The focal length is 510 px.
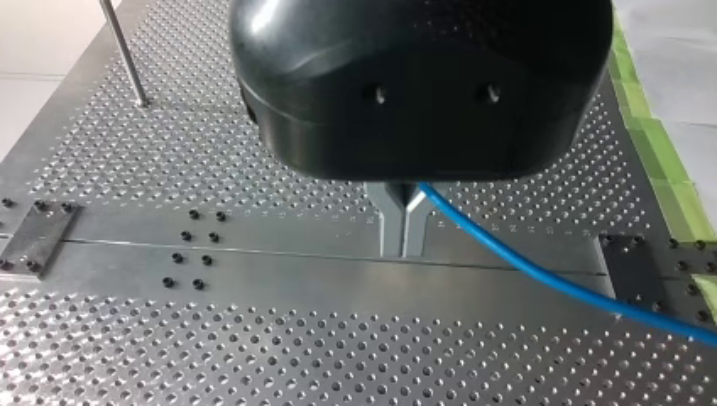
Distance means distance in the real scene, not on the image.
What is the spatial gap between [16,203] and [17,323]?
0.539 feet

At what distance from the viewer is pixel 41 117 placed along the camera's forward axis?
68.0 centimetres

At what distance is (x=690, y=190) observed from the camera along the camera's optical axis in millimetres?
618

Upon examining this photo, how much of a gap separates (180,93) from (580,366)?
0.60m

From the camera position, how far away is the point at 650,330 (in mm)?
494

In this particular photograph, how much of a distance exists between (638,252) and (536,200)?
0.391 ft

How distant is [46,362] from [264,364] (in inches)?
7.65

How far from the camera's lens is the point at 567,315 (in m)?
0.50

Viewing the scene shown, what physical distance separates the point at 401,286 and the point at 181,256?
23.1 centimetres

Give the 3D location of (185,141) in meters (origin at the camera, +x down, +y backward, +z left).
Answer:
(-0.099, -0.656, 0.228)

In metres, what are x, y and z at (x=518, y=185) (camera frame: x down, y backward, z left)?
(-0.041, -0.618, -0.185)

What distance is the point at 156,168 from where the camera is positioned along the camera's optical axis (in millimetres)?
624

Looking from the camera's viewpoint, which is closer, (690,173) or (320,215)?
(320,215)

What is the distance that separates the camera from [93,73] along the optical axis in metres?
0.74

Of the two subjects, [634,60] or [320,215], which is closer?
[320,215]

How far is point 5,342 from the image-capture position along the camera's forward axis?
0.47 m

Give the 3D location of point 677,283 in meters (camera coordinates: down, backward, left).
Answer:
(0.066, -0.530, -0.322)

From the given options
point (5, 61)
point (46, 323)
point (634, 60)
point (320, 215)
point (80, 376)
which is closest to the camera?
point (80, 376)

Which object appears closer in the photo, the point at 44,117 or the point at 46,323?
the point at 46,323

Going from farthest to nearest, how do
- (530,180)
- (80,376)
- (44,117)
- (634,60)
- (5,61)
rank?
(5,61) > (634,60) > (44,117) > (530,180) > (80,376)

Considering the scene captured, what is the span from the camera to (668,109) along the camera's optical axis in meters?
0.72

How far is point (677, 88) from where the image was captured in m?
0.76

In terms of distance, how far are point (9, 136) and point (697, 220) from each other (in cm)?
187.5
